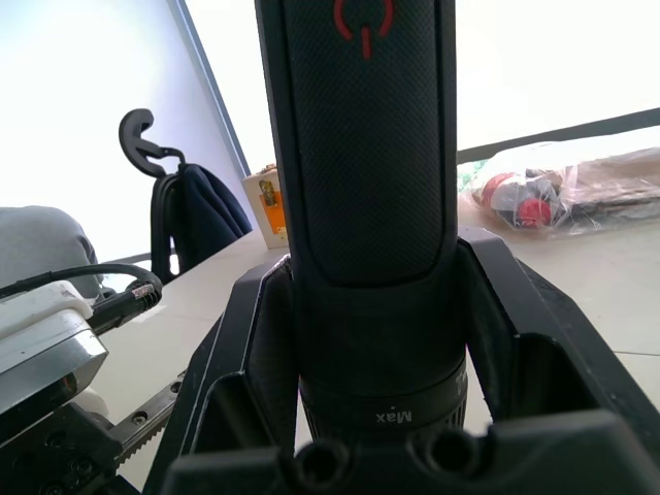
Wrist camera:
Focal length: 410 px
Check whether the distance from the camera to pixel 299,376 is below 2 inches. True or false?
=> false
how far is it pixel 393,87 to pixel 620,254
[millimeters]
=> 416 millimeters
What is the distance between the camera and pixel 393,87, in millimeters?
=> 62 millimeters
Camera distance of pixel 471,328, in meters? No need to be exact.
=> 0.08 meters
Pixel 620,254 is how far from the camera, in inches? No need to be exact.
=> 15 inches
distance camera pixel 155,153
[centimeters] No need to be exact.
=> 109 centimeters
